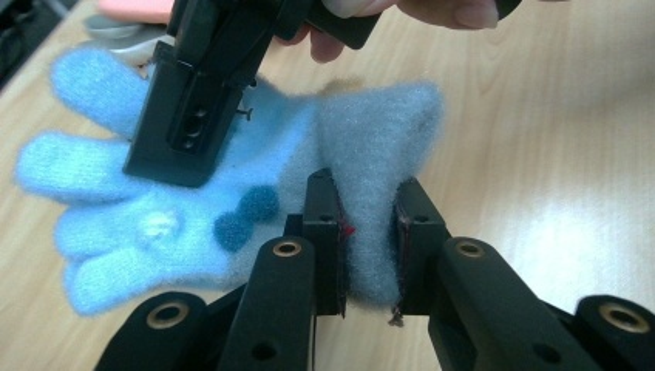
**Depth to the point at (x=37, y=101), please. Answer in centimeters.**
It's 33.9 centimeters away.

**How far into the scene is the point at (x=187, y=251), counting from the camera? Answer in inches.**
Around 4.5 inches.

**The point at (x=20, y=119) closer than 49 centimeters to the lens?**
Yes

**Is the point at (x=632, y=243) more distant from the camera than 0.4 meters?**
No

